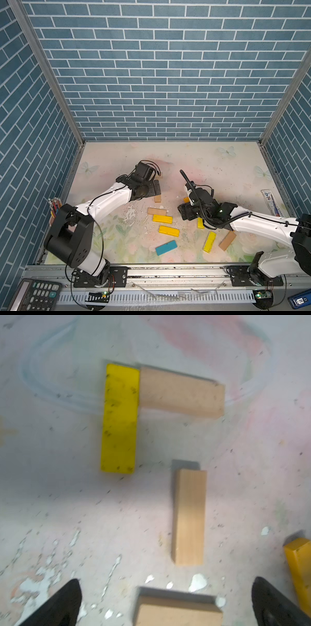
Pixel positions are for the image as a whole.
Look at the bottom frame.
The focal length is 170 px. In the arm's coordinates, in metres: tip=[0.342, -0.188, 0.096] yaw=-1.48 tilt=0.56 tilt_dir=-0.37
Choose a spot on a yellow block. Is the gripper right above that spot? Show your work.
Yellow block: pixel (119, 419)
Where the gripper would land: (144, 537)
Gap right in the picture ≈ -0.025 m
Gap up in the picture ≈ 0.105 m
Picture right, in the arm's axes = (cos(yaw), sin(yaw)) = (cos(-1.48), sin(-1.48)) = (0.091, -0.996)
Picture up, in the arm's axes = (-sin(yaw), cos(yaw)) = (0.996, 0.091)
Move = gap right × picture right + gap up × picture up = -0.025 × (0.091, -0.996) + 0.105 × (0.996, 0.091) = (0.102, 0.034) m
Goal = tip + move = (0.342, -0.188) + (0.102, 0.034) = (0.444, -0.154) m
Distance to move = √(0.102² + 0.034²) = 0.108 m
Lined up (within 0.02 m)? 0.108 ≥ 0.02, so no
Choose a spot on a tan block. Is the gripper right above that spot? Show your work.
Tan block: pixel (181, 393)
Where the gripper would land: (144, 537)
Gap right in the picture ≈ 0.035 m
Gap up in the picture ≈ 0.133 m
Picture right, in the arm's axes = (cos(yaw), sin(yaw)) = (cos(-1.48), sin(-1.48)) = (0.091, -0.996)
Picture up, in the arm's axes = (-sin(yaw), cos(yaw)) = (0.996, 0.091)
Move = gap right × picture right + gap up × picture up = 0.035 × (0.091, -0.996) + 0.133 × (0.996, 0.091) = (0.136, -0.023) m
Goal = tip + move = (0.342, -0.188) + (0.136, -0.023) = (0.478, -0.211) m
Distance to move = √(0.136² + (-0.023)²) = 0.138 m
Lined up (within 0.02 m)? 0.138 ≥ 0.02, so no
